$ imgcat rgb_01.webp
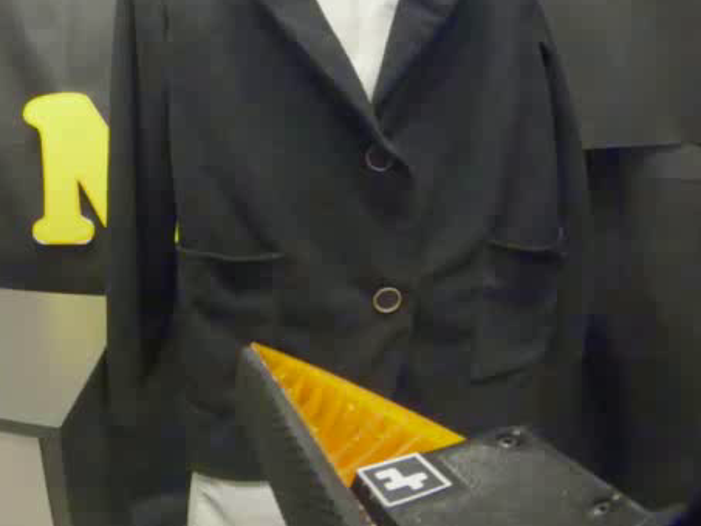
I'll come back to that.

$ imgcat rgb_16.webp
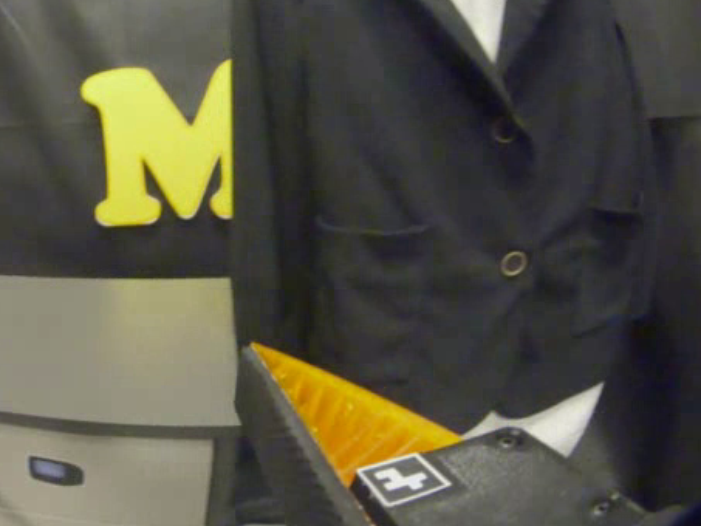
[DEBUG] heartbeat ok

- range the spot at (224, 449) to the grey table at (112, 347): 6in
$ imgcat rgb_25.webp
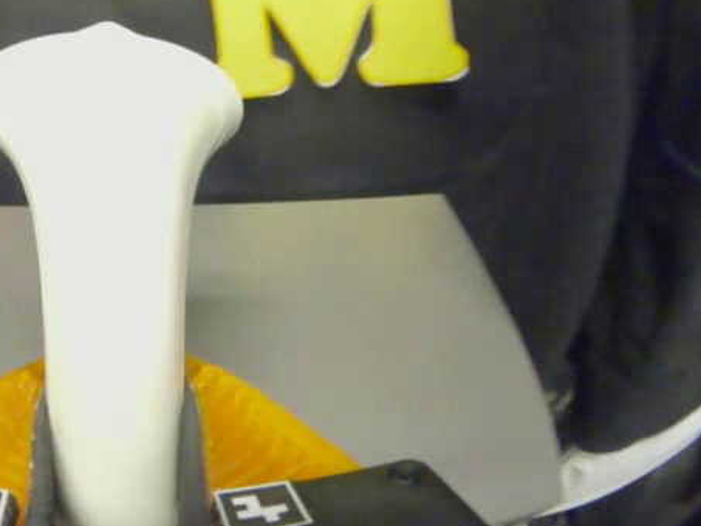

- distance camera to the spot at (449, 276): 13in
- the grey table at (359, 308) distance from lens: 12in
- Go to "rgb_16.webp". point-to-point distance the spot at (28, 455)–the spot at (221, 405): 6in
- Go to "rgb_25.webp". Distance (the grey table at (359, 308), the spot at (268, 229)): 4in
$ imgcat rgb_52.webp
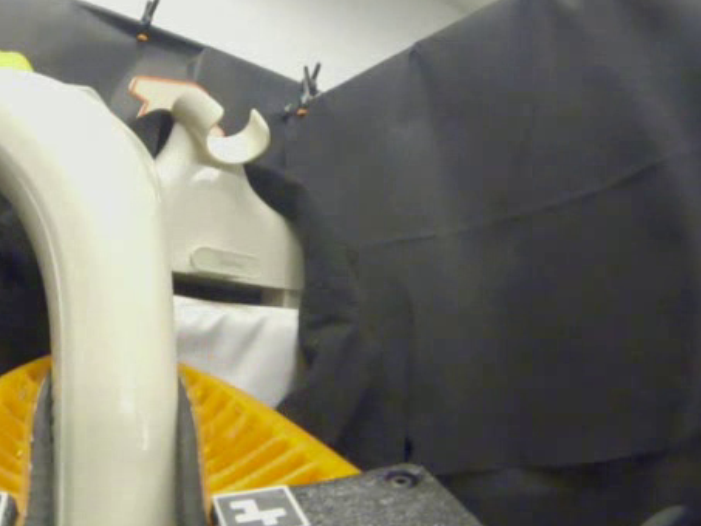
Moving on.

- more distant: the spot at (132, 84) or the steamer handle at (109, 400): The spot at (132, 84)
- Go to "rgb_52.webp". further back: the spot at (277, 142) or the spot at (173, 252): The spot at (277, 142)
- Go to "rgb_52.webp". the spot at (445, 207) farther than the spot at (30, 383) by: 23in
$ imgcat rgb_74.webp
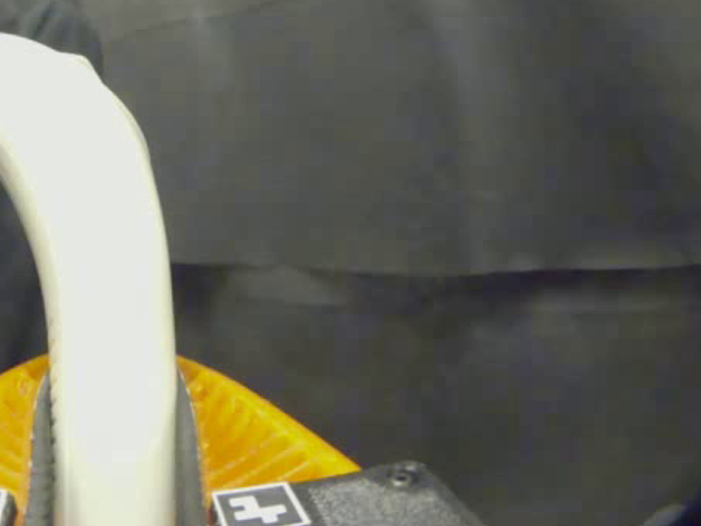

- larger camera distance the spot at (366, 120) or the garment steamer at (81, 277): The spot at (366, 120)
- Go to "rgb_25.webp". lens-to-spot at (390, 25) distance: 22in
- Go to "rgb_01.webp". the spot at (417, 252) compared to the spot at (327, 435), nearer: The spot at (327, 435)
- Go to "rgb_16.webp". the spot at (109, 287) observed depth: 21in
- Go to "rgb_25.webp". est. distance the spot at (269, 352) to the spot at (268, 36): 18in
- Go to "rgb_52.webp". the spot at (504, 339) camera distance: 23in
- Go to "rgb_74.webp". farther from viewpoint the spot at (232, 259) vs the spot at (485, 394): The spot at (232, 259)
